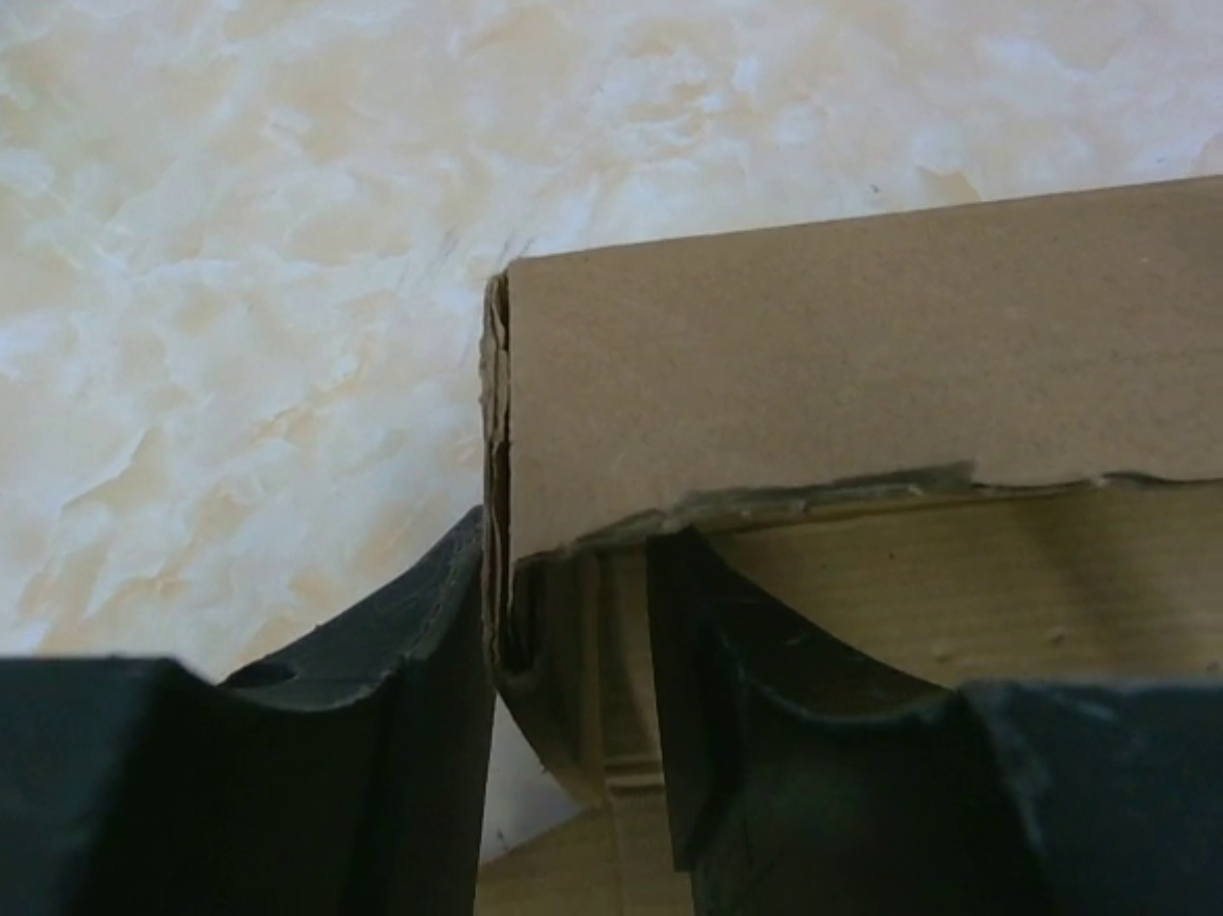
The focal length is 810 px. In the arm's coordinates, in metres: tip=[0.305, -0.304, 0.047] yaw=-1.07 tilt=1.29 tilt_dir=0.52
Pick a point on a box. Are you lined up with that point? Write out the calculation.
Box: at (939, 422)
Going straight down, the gripper lands at: (574, 523)
Error right in the image ≈ 0.050 m
Error up in the image ≈ -0.002 m
Image right, in the arm's axes = (cos(yaw), sin(yaw)) = (cos(-1.07), sin(-1.07)) = (0.480, -0.877)
Image up, in the arm's axes = (-sin(yaw), cos(yaw)) = (0.877, 0.480)
Move = error right × image right + error up × image up = 0.050 × (0.480, -0.877) + (-0.002) × (0.877, 0.480) = (0.022, -0.045) m
Target = tip + move = (0.305, -0.304) + (0.022, -0.045) = (0.327, -0.349) m
Distance to move = √(0.022² + (-0.045)²) = 0.050 m
Lined up (within 0.02 m)? 0.050 ≥ 0.02, so no
